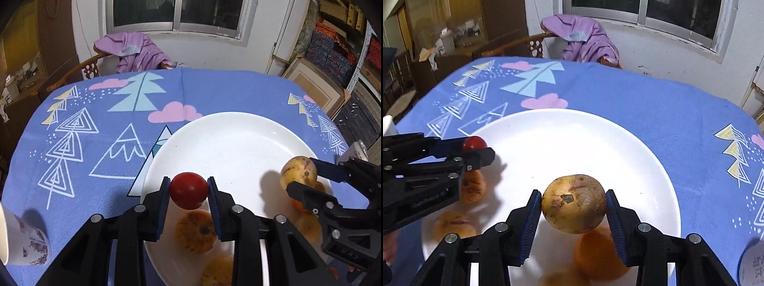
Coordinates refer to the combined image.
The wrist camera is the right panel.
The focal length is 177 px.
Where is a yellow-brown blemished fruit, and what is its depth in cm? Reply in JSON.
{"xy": [574, 203], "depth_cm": 10.7}
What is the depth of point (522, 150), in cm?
21.2
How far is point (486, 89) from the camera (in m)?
0.32
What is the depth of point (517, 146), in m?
0.21
